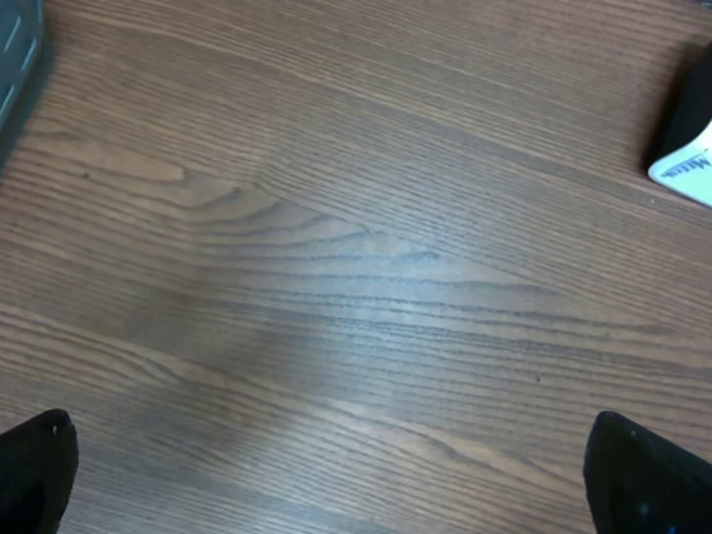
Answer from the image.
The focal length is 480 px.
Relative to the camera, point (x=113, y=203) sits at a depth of thirty-two centimetres.
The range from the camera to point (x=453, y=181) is thirty-five centimetres.
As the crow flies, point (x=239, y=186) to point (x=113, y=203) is nine centimetres.
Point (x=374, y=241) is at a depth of thirty-four centimetres.
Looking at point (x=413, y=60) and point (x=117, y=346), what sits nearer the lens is point (x=117, y=346).
